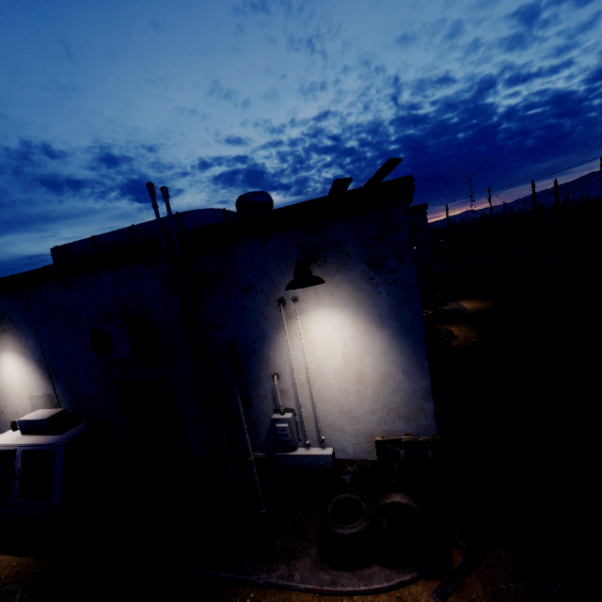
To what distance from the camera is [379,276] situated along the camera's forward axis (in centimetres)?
358

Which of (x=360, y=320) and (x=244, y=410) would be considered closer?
(x=360, y=320)

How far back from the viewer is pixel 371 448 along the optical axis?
399 cm

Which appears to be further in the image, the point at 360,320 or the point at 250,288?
the point at 250,288

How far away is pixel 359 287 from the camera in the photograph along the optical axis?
12.0 feet

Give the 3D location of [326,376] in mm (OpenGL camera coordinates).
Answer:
(342, -1001, -3980)

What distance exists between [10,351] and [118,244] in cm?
277

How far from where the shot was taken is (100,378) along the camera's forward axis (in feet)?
16.7

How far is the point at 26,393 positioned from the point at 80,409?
4.23 ft

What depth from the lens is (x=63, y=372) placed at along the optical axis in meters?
5.30

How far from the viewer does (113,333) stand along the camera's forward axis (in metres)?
4.29

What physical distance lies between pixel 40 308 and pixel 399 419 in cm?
604

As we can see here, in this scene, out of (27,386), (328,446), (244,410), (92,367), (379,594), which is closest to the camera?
(379,594)

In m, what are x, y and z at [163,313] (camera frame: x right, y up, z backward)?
(-2.06, -0.19, -4.51)

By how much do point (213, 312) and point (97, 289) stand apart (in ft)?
6.78

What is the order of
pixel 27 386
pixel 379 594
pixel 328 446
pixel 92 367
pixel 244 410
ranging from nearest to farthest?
1. pixel 379 594
2. pixel 328 446
3. pixel 244 410
4. pixel 92 367
5. pixel 27 386

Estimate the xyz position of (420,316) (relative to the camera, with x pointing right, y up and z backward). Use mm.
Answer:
(1407, -182, -3531)

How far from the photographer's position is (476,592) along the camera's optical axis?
3.07 metres

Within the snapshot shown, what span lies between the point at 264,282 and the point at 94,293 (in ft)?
9.61

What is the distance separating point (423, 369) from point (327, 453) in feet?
5.59

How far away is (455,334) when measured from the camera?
1080 cm

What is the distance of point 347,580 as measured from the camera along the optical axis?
11.0 ft
